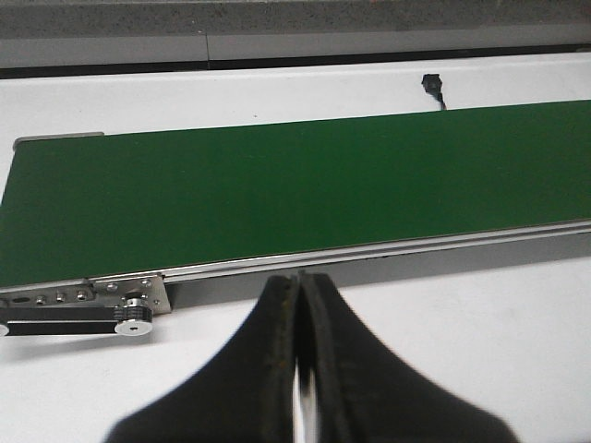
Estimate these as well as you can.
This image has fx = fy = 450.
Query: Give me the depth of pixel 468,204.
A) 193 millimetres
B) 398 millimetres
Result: B
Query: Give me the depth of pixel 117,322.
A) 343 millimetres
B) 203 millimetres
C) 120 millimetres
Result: A
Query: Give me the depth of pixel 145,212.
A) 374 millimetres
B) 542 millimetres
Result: A
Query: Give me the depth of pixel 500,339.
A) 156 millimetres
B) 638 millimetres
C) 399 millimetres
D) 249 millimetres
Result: C
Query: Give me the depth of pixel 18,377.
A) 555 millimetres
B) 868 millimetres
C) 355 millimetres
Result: C
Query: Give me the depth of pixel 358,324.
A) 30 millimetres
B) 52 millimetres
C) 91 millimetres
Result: C
